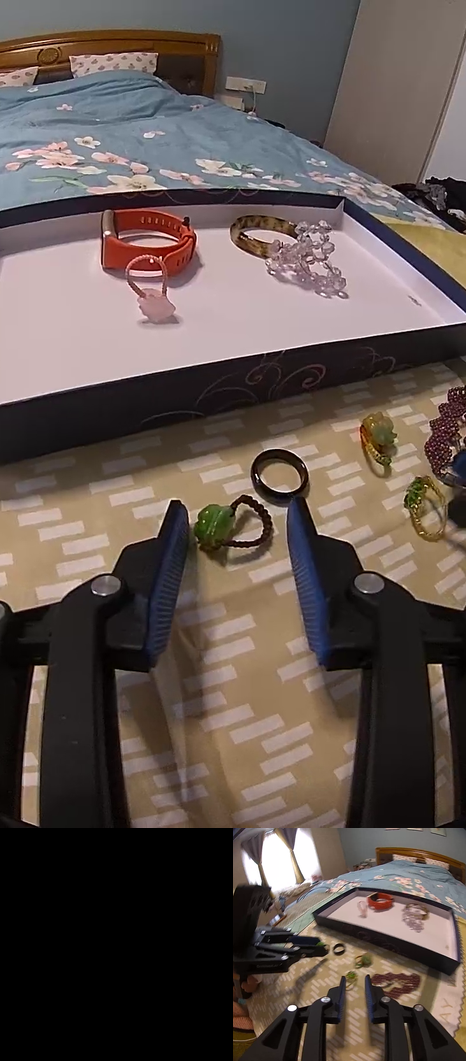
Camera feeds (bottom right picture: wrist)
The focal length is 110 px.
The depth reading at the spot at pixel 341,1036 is 91 millimeters.
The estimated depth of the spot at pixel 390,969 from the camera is 142 millimeters.
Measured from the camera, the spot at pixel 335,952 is 183 millimeters away.
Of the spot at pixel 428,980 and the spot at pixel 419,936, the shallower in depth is the spot at pixel 428,980.
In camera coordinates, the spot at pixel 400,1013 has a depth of 57 millimeters.
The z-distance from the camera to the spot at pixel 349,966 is 159 millimeters.
